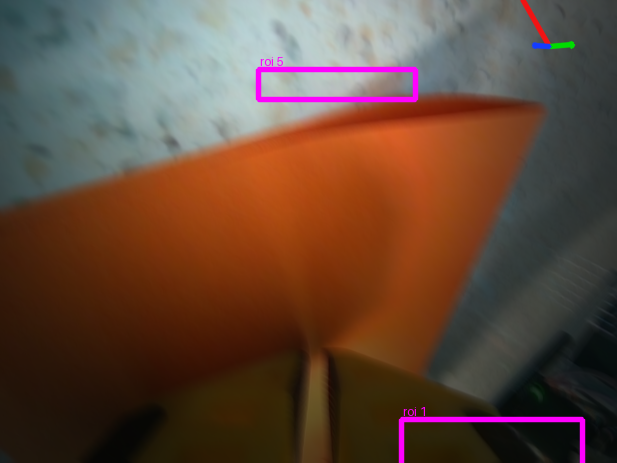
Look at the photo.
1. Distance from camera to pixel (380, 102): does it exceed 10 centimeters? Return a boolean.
False
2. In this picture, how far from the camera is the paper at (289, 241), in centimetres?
It's 7 centimeters away.
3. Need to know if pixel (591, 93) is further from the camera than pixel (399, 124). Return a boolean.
True
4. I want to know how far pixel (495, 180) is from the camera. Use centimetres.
Roughly 9 centimeters from the viewpoint.
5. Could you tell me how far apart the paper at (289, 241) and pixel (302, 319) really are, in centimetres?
~2 centimeters
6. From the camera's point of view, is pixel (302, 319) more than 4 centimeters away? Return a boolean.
True
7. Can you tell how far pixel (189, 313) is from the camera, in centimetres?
6 centimeters.
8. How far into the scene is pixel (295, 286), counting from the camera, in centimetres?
7 centimeters, roughly.
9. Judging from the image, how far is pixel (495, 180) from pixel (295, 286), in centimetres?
Around 6 centimeters, point to point.
